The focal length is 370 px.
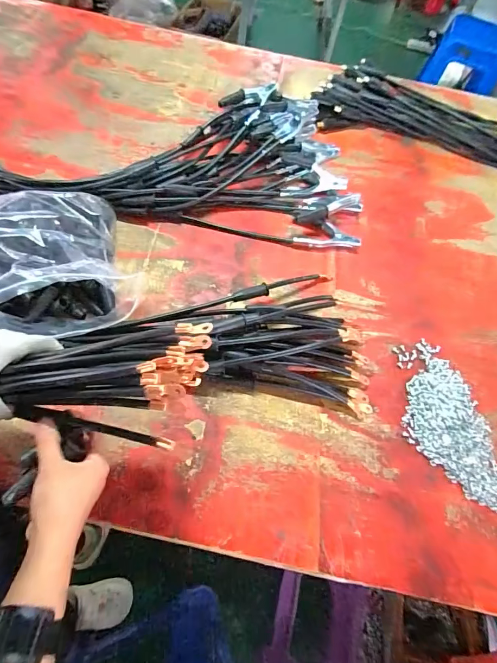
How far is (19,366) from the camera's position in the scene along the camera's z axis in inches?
14.85

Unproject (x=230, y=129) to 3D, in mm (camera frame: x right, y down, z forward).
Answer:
(-43, -458, 819)

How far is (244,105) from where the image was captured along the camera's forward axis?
2.655 feet

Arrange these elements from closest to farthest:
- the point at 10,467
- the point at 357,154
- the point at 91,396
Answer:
the point at 91,396 < the point at 10,467 < the point at 357,154

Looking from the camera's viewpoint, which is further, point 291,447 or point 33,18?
point 33,18

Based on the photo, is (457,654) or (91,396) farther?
(457,654)

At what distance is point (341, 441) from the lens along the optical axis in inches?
22.43

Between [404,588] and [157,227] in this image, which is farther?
[157,227]

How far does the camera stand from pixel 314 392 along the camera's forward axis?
58.9 centimetres

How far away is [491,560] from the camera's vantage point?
52.6 cm

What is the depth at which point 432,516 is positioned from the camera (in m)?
0.543

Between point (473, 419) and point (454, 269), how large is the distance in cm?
30.3

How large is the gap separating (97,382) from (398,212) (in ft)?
2.392

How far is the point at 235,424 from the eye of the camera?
56.1 cm

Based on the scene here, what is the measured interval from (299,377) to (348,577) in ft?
0.863

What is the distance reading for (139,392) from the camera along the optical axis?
0.342 meters

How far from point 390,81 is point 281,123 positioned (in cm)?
47.3

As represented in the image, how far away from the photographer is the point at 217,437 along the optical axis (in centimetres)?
54.9

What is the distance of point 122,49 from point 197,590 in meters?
1.537

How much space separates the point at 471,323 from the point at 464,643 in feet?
1.878

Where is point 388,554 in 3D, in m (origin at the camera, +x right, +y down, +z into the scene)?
(0.184, 0.295, 0.515)

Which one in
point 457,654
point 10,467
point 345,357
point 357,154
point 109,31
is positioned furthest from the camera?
point 109,31

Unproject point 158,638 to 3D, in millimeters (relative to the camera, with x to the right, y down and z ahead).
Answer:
(-224, 750, 929)
